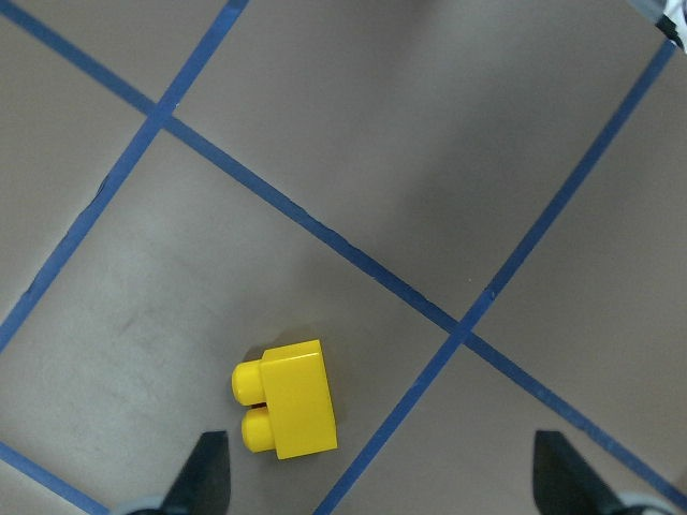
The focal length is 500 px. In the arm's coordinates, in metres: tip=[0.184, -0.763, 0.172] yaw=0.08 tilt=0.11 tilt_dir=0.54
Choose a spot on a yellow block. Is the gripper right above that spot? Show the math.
Yellow block: pixel (296, 426)
Going straight down, the gripper lands at: (341, 329)
Gap right in the image ≈ -0.031 m
Gap up in the image ≈ -0.053 m
Image right, in the arm's axes = (cos(yaw), sin(yaw)) = (cos(0.08), sin(0.08)) = (0.997, 0.080)
Image up, in the arm's axes = (-sin(yaw), cos(yaw)) = (-0.080, 0.997)
Move = gap right × image right + gap up × image up = -0.031 × (0.997, 0.080) + (-0.053) × (-0.080, 0.997) = (-0.027, -0.055) m
Target = tip + move = (0.184, -0.763) + (-0.027, -0.055) = (0.157, -0.818) m
Distance to move = √((-0.027)² + (-0.055)²) = 0.061 m
Lined up (within 0.02 m)? 0.061 ≥ 0.02, so no
